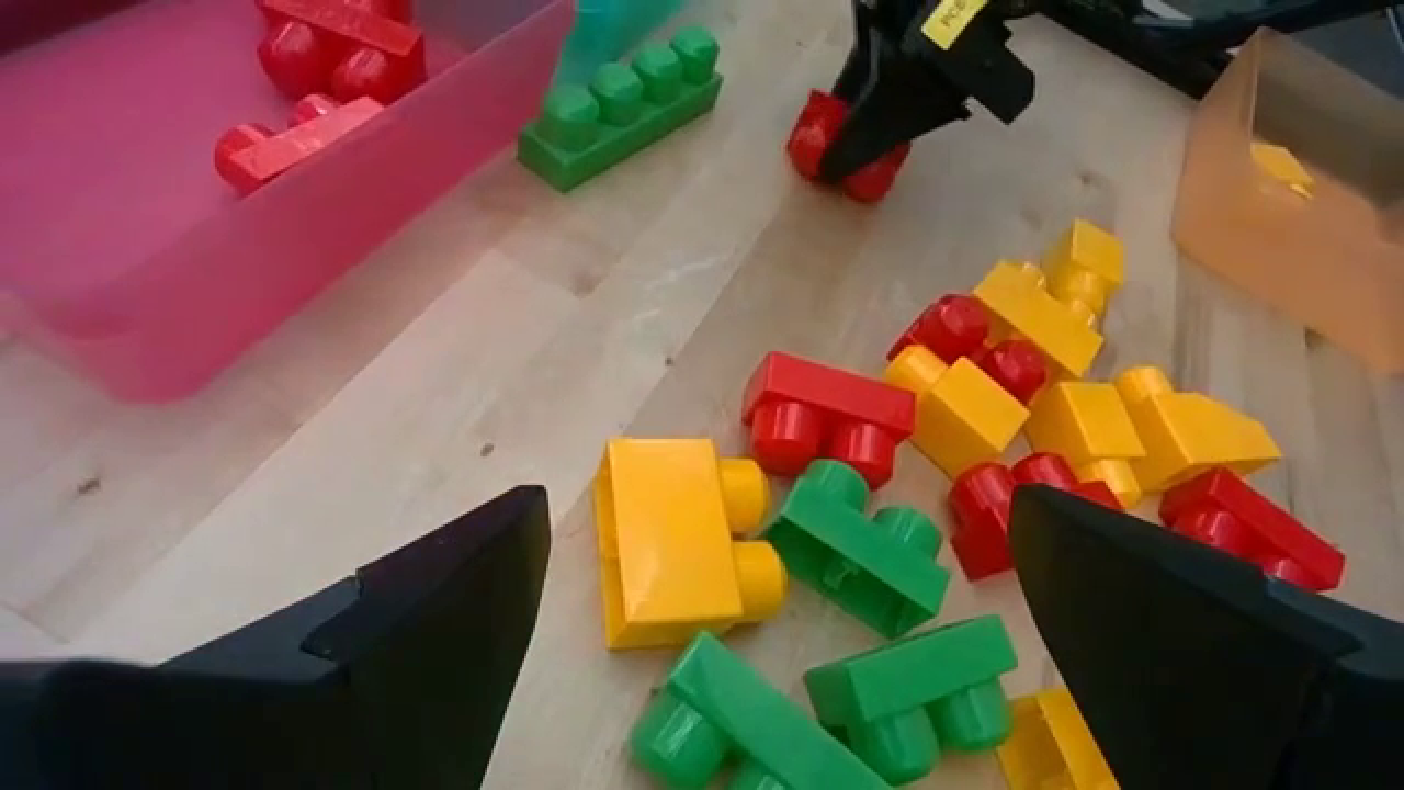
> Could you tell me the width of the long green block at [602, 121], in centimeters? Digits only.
4.4
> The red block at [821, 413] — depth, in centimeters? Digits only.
28.0
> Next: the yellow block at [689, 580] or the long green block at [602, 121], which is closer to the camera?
yellow block
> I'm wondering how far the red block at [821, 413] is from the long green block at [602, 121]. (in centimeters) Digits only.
18.3
